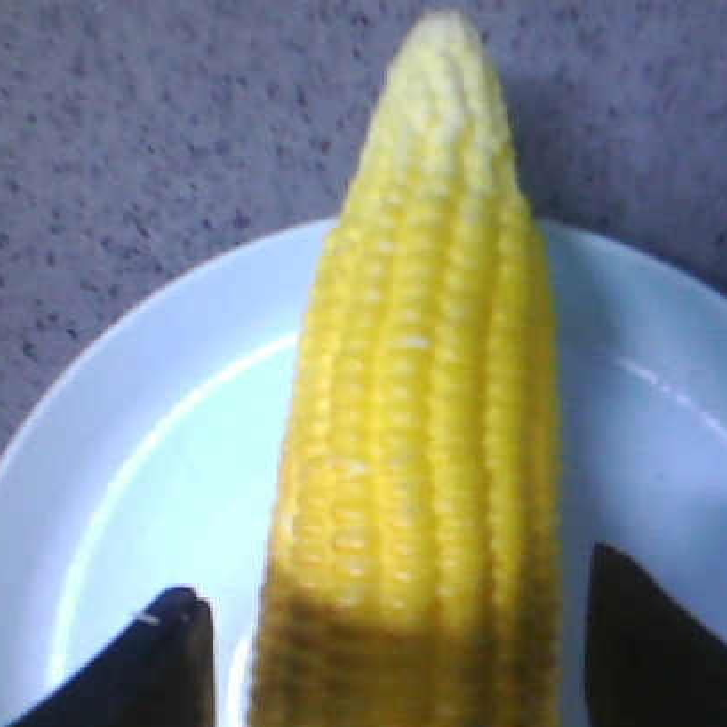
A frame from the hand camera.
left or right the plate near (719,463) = Right
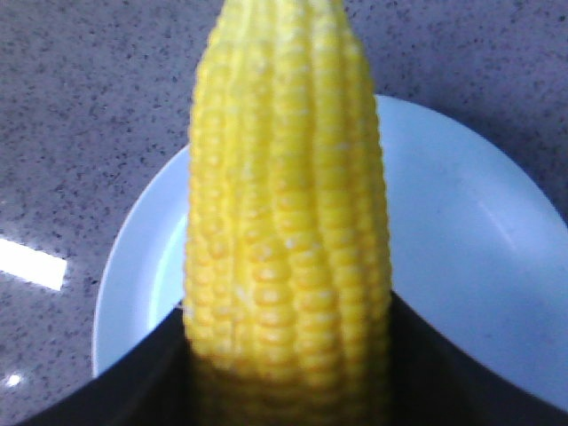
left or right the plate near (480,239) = Right
